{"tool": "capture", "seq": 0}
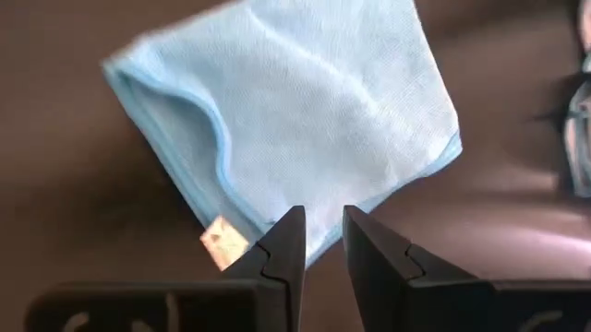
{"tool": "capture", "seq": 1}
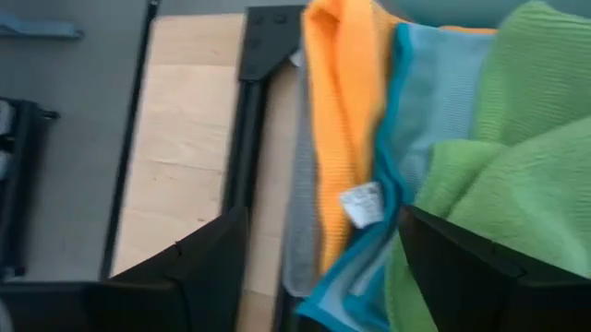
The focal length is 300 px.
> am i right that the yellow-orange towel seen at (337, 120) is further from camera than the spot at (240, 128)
no
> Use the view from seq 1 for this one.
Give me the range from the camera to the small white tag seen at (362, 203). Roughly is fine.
14 centimeters
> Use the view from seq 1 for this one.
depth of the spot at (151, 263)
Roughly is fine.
6 centimeters
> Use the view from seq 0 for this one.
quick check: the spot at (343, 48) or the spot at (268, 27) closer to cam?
the spot at (268, 27)
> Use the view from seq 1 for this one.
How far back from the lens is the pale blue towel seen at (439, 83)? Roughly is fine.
17 centimeters
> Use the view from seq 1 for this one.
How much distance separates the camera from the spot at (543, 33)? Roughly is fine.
14 centimeters
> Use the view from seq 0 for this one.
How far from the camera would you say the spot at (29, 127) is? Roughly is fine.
13 centimeters
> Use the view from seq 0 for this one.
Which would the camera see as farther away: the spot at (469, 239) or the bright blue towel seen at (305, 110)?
the spot at (469, 239)
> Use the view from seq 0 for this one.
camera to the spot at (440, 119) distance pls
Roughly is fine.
24 centimeters
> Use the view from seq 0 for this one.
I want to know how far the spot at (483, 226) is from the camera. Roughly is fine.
28 centimeters
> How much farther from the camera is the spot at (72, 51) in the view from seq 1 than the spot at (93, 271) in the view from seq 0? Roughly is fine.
135 centimeters
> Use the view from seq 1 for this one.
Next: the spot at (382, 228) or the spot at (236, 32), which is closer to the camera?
the spot at (382, 228)
